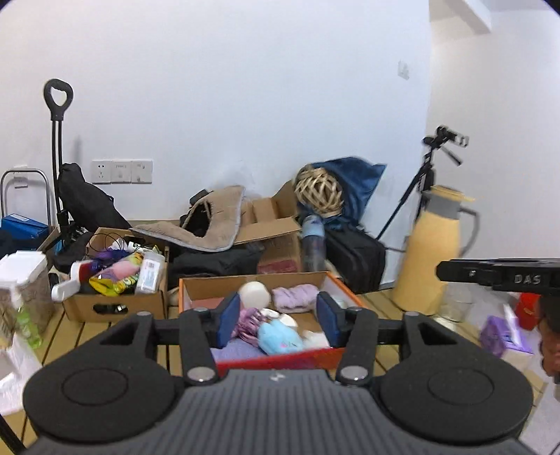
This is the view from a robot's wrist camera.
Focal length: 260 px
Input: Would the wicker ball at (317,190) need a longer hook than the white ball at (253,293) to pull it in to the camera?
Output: yes
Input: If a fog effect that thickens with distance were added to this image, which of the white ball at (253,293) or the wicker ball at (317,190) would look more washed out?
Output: the wicker ball
